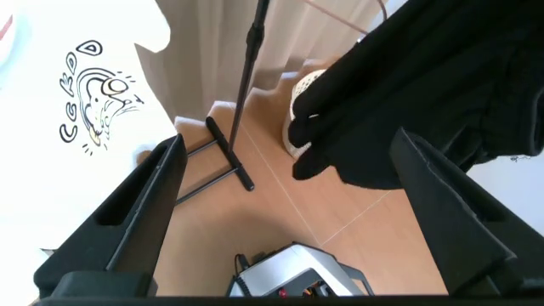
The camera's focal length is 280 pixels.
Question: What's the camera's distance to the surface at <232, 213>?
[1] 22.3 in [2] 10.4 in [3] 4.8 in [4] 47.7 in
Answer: [4]

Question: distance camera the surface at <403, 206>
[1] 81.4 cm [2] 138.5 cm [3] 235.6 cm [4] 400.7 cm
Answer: [2]

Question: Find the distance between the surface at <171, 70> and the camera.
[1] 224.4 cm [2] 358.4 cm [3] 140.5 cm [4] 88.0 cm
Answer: [4]

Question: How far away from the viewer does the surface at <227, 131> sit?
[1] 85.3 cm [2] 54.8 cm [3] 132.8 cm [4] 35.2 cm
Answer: [3]

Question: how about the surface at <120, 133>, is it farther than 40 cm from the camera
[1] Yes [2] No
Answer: [1]

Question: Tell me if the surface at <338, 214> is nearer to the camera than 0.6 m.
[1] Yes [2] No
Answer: [2]

